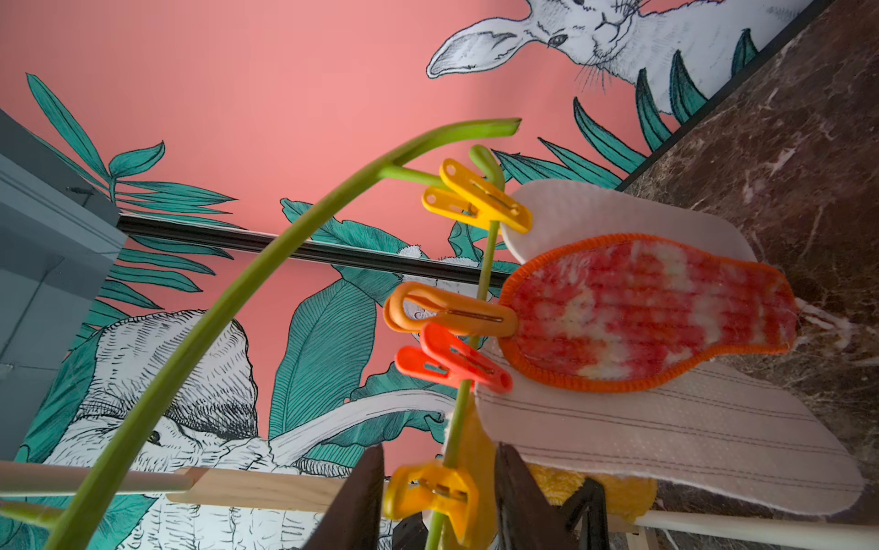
Sweeping your gaze down the frame from its upper edge, which would you notice first, the yellow peg or the red-orange insole?
1. the yellow peg
2. the red-orange insole
2
Quick one, camera's view: which side of the red-orange insole is farther from the gripper, left or right?
1. left
2. right
2
If the red-orange insole were nudged slightly to the right from the camera's view, would the red-orange insole and the yellow peg end up closer together or further apart?
1. closer together
2. further apart
2
